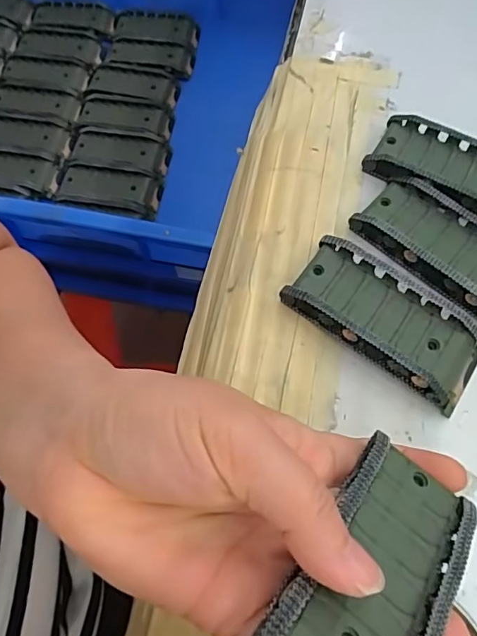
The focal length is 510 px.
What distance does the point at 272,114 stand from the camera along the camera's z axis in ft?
1.076

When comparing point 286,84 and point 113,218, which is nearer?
point 286,84

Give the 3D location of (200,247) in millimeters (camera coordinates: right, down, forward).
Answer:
(-30, -57, 404)

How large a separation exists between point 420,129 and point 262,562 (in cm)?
26.0

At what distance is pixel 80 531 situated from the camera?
0.515 ft

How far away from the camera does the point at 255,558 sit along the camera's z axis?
6.49 inches

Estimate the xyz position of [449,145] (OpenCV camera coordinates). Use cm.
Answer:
(12.8, -10.4, 30.0)

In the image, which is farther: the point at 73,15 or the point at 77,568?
the point at 73,15

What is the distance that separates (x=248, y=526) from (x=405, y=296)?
14.0cm

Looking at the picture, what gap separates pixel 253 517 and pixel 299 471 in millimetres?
36

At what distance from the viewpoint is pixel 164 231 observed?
0.405m

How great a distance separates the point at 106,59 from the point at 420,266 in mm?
468

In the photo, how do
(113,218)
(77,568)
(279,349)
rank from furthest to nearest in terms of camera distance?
(113,218)
(77,568)
(279,349)

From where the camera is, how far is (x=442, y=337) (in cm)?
24.5

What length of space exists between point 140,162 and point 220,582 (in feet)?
1.414

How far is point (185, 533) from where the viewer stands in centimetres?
16.0

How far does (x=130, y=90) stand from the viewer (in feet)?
1.780

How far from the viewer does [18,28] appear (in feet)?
1.909

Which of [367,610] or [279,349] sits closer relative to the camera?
[367,610]

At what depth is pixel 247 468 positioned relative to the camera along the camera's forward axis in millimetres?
144

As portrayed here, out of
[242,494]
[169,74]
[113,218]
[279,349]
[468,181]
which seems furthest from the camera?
[169,74]

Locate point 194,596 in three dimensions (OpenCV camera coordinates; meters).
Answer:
(-0.013, 0.082, 0.154)
